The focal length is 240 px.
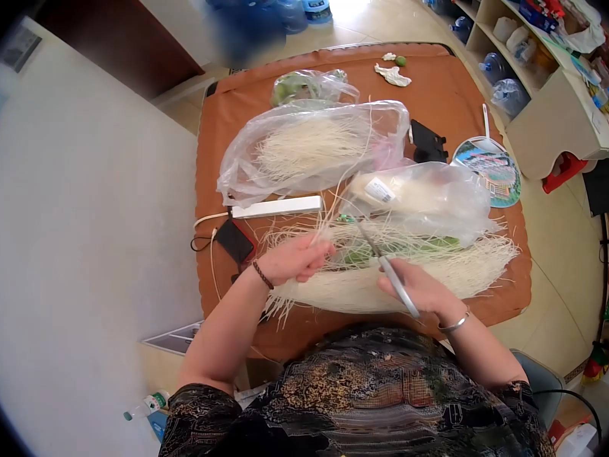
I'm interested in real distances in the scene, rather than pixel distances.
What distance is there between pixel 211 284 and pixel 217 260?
0.073 metres

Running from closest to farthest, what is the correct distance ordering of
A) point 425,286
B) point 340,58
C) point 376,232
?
point 425,286, point 376,232, point 340,58

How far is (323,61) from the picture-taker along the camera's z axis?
625 mm

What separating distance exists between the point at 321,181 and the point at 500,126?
1.607m

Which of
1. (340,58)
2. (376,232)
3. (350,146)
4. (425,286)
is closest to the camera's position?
(425,286)

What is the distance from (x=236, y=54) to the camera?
1.931 metres

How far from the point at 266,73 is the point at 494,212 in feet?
2.726

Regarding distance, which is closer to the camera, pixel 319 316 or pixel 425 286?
pixel 425 286

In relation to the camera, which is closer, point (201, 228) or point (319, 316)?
point (319, 316)

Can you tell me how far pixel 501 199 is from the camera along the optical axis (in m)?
0.459

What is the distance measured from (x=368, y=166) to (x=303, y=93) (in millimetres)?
294

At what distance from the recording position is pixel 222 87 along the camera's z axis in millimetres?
721

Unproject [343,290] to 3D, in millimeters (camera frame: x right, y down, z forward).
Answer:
(80, 127, 468)

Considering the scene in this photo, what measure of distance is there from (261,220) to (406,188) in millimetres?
369

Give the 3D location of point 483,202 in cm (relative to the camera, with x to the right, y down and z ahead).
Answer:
(34.6, -5.1, 35.8)

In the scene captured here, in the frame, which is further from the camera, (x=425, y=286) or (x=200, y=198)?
(x=200, y=198)

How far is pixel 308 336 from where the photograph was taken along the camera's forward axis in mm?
556

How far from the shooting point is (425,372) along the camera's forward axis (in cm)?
20.6

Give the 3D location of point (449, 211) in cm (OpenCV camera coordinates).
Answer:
(30.8, -3.8, 43.2)

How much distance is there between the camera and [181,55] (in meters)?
1.513

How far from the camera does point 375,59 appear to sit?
1.969ft

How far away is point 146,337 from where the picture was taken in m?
0.728

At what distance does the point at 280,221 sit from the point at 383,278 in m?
0.343
